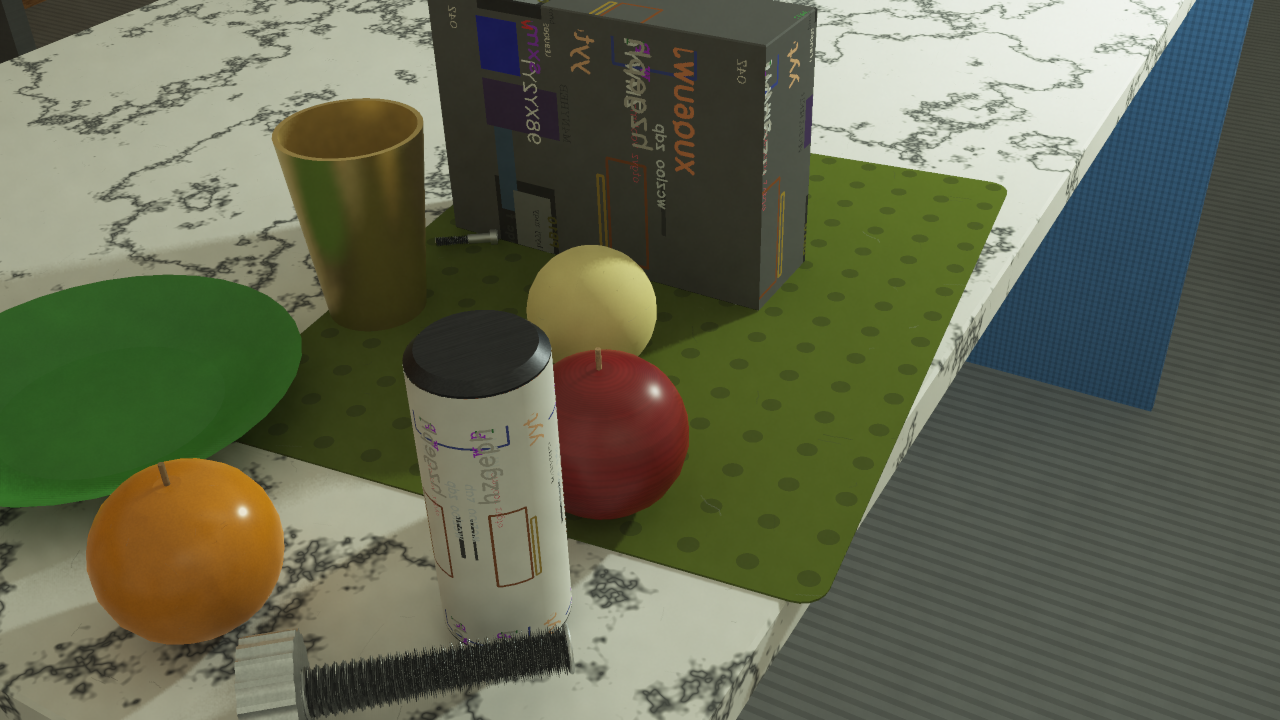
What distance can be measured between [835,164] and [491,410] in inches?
19.01

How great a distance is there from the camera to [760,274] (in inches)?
27.59

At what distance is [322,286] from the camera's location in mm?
705

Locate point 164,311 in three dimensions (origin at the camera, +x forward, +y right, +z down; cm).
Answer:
(70.7, -26.2, -2.7)

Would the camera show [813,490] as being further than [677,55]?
No

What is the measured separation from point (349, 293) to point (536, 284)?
116mm

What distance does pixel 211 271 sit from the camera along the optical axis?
0.77 metres

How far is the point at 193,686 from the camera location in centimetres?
50.3

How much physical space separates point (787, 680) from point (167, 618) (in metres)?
1.14

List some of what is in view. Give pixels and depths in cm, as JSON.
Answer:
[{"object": "box", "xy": [635, 132], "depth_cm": 69.4}, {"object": "cup", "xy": [360, 206], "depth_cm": 65.6}]

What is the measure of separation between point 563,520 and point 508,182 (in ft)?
1.04

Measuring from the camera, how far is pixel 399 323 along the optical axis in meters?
0.71

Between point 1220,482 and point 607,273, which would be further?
point 1220,482

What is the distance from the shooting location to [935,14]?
1.09 m

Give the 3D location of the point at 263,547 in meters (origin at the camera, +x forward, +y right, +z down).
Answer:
(0.504, -0.148, 0.074)

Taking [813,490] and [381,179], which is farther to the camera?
[381,179]

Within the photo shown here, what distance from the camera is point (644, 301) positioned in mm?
638

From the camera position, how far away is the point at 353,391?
2.173 ft
